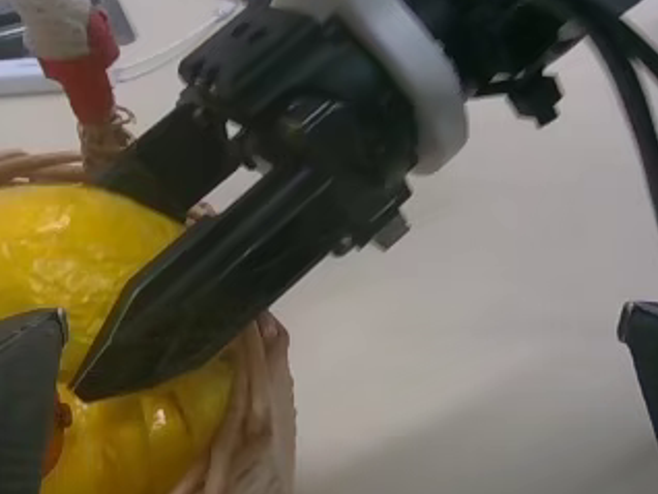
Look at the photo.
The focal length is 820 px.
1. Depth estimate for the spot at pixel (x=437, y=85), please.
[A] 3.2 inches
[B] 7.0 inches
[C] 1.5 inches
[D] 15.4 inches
B
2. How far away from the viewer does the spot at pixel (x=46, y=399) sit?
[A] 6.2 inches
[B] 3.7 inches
B
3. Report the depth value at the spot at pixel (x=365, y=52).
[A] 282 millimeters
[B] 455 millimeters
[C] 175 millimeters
C
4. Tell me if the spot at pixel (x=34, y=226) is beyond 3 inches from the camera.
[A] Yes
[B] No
A
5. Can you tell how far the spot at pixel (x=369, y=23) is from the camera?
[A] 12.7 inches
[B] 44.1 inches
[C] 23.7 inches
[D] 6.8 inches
D
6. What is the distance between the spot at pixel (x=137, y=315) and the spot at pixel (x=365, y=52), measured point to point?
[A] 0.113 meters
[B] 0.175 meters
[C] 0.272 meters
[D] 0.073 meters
D
